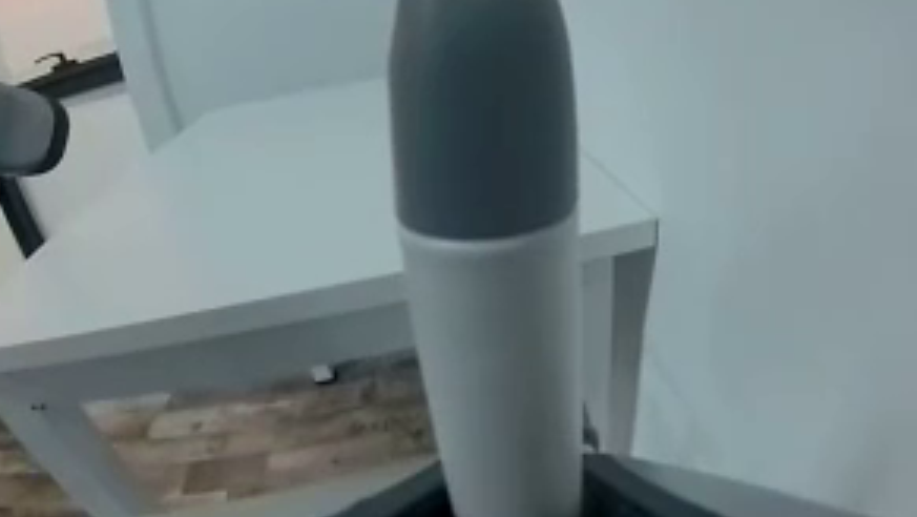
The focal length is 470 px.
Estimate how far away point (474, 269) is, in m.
0.063
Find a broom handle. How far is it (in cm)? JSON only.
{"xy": [480, 250], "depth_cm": 6.2}
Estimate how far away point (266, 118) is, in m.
0.787
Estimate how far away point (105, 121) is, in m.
1.463
